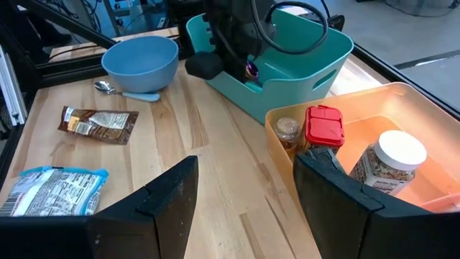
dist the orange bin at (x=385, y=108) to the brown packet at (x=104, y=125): 50.1 cm
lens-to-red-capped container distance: 29.0 cm
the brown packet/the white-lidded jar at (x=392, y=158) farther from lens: The brown packet
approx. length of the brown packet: 12.1 cm
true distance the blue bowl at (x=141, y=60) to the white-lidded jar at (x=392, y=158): 49.1 cm
